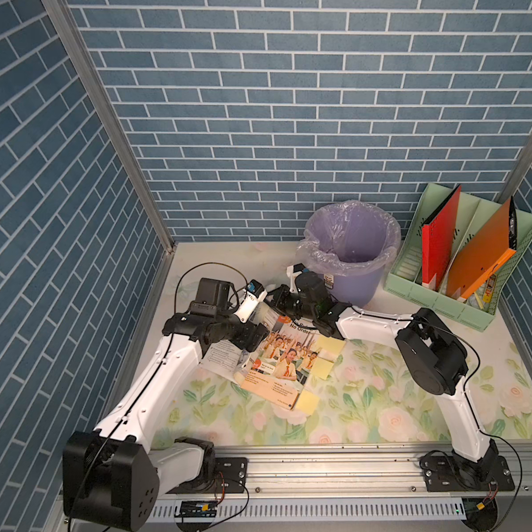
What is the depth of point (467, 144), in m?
0.973
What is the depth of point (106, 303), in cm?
89.5
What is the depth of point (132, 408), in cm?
43.8
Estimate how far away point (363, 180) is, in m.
1.059
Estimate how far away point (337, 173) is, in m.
1.040
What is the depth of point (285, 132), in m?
0.934
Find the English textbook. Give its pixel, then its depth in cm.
(277, 370), 90.1 cm
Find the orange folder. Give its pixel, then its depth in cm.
(488, 249), 80.4 cm
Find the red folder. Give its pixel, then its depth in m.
(439, 236), 0.888 m
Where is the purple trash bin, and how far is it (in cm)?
(348, 243), 104.1 cm
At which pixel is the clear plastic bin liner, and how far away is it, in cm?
(343, 238), 102.3 cm
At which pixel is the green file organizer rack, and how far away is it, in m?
(456, 254), 1.147 m
